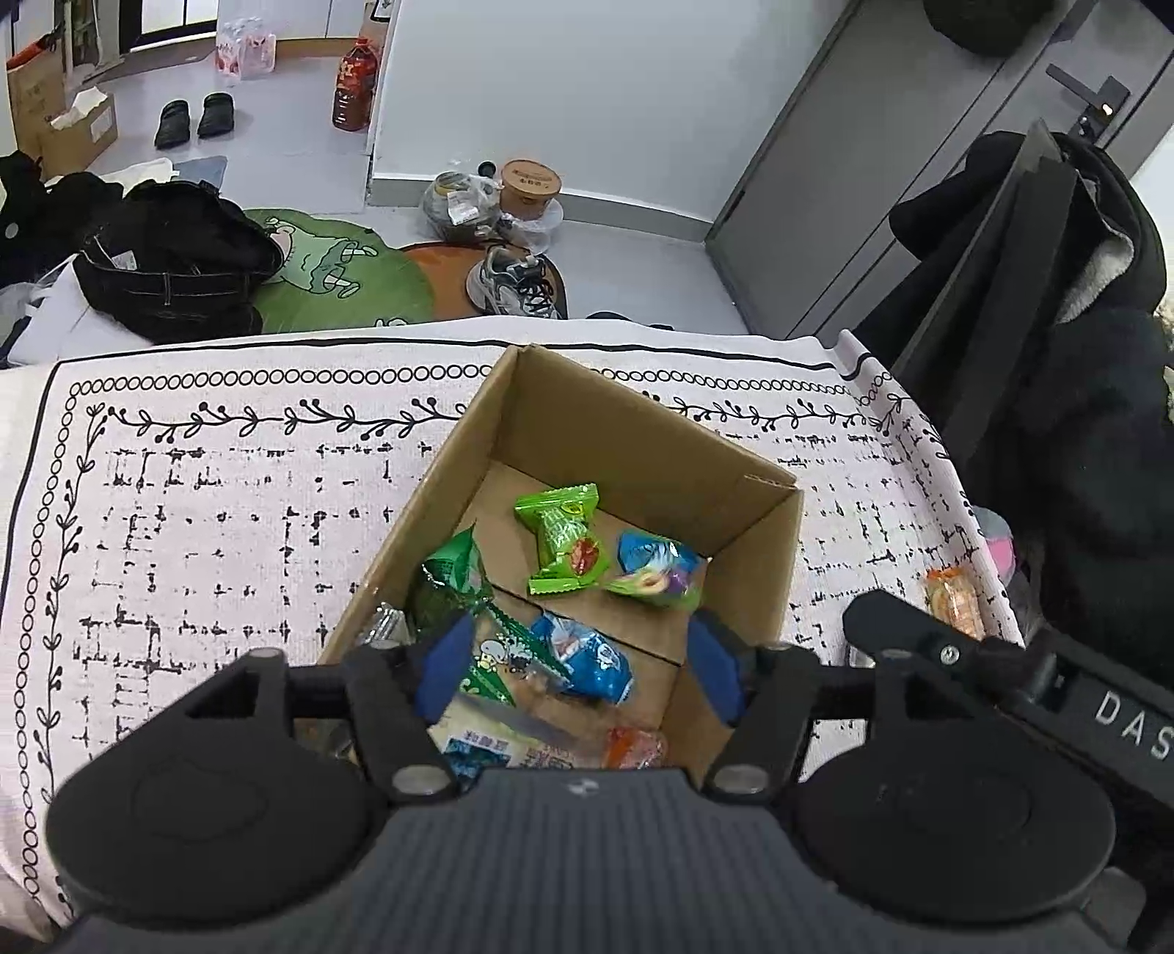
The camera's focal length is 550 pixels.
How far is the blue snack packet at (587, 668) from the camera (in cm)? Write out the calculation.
True size ≈ 5.6 cm
Opposite edges: (536, 621), (623, 701)
Size in pixels = √((623 - 536)² + (701 - 621)²) = 118 px
Distance from the camera = focal length · true size / size in pixels = 550 · 5.6 / 118 = 26.1 cm
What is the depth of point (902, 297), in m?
0.547
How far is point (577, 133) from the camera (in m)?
1.064
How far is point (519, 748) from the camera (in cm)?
19.0
